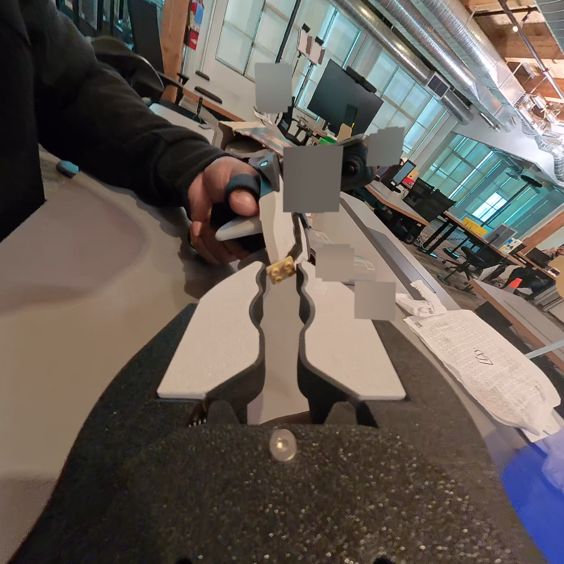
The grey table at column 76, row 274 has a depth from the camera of 19.0 cm.
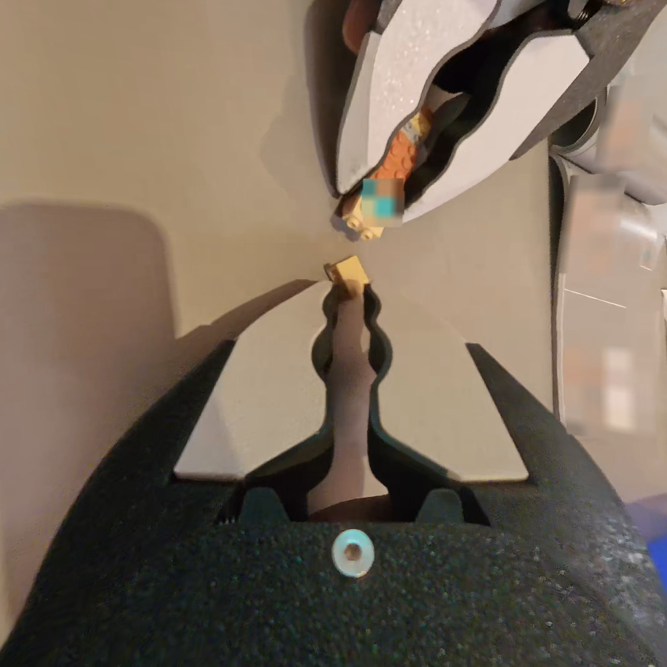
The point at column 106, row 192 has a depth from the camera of 11.4 cm.
